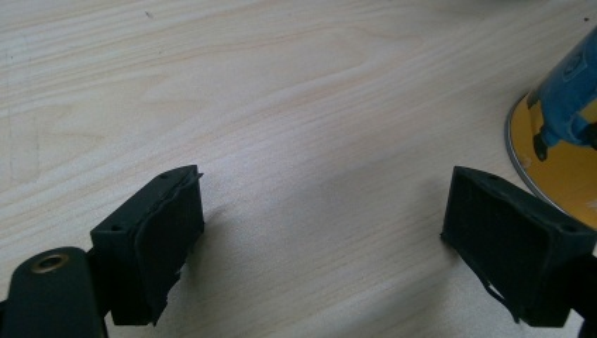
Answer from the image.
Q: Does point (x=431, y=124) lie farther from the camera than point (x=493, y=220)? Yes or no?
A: yes
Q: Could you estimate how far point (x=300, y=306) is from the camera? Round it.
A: 4 inches
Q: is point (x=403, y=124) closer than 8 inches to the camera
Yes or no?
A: yes
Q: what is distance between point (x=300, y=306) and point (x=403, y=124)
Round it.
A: 3 inches
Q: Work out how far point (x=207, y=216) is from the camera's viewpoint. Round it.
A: 4 inches
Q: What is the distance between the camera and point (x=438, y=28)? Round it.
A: 6 inches
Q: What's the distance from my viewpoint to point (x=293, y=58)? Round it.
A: 6 inches
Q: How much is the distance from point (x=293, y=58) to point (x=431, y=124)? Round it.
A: 3 inches
